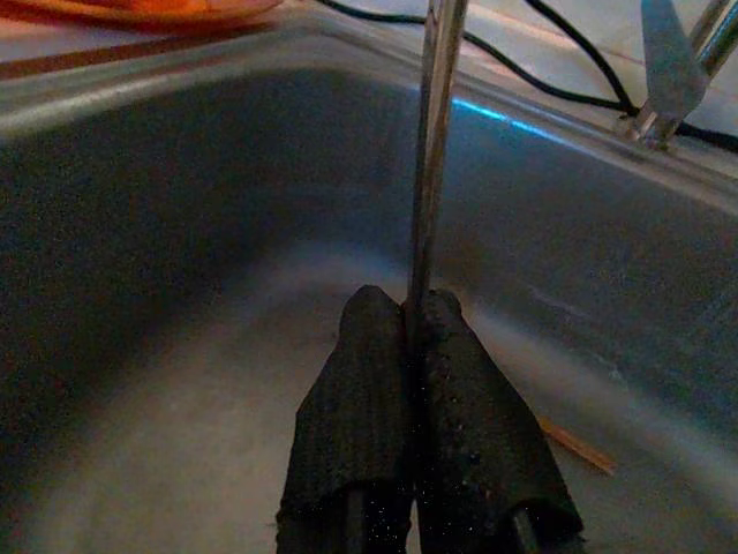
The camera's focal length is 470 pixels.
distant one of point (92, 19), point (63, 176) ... Point (92, 19).
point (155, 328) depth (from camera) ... 10.7 inches.
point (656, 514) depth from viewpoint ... 12.7 inches.
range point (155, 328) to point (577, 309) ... 11.6 inches.
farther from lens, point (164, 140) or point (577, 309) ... Point (577, 309).
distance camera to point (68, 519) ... 9.3 inches.
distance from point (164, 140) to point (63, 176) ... 2.1 inches.
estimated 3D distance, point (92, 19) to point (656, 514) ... 18.1 inches.
